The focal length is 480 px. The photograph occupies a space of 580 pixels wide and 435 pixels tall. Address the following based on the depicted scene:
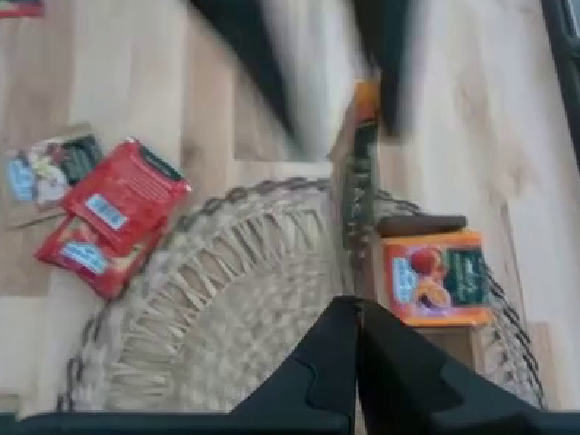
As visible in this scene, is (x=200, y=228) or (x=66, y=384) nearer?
(x=66, y=384)

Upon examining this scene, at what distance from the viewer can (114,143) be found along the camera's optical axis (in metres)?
0.384

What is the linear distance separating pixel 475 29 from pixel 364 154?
1.597ft

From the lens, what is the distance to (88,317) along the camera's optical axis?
34.0 cm

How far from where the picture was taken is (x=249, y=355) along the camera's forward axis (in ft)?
1.158

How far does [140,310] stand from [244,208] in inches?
4.39

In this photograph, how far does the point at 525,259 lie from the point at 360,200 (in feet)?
1.282

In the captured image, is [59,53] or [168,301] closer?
[168,301]

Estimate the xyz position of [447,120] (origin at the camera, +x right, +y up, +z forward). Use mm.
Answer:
(157, 96, 468)

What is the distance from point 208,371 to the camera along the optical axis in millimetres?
344

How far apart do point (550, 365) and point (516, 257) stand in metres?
0.100

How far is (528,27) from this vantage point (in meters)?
0.535

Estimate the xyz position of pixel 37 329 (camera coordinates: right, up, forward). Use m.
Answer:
(-0.174, -0.077, 0.330)

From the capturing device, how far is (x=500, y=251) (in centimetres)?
43.4

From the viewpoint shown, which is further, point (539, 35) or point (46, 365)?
point (539, 35)

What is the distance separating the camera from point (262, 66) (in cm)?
10.8

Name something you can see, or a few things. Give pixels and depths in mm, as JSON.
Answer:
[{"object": "round woven wicker mat", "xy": [234, 302], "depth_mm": 364}]

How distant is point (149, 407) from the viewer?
32.8 centimetres
